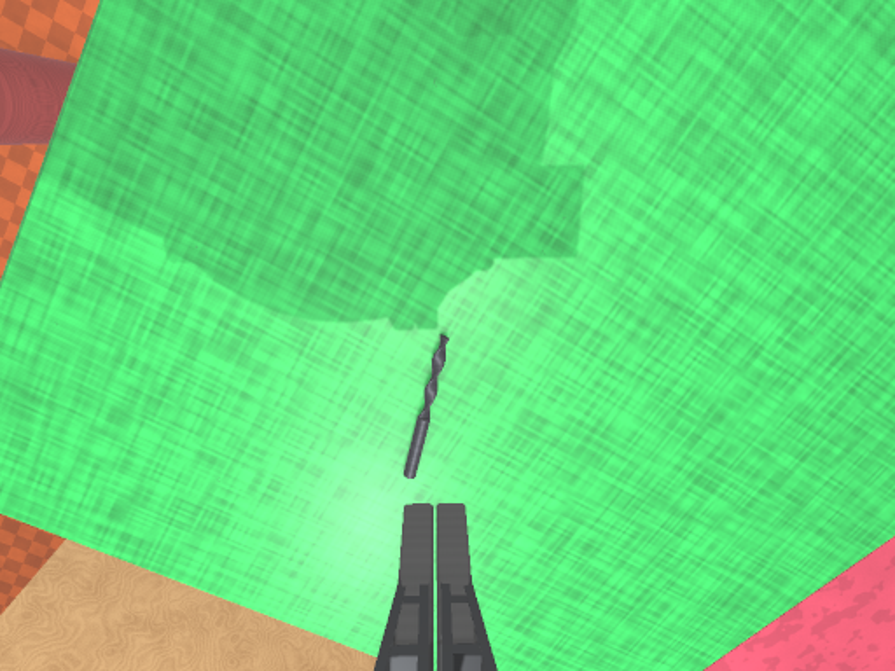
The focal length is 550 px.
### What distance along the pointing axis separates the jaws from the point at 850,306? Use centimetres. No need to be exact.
10 centimetres

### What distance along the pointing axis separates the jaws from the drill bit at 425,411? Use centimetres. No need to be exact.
9 centimetres

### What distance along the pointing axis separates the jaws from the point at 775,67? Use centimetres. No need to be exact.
10 centimetres

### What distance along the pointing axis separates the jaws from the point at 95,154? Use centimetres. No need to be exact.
9 centimetres

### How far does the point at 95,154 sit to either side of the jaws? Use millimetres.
113 millimetres left

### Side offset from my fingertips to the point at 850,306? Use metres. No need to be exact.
0.17 metres right

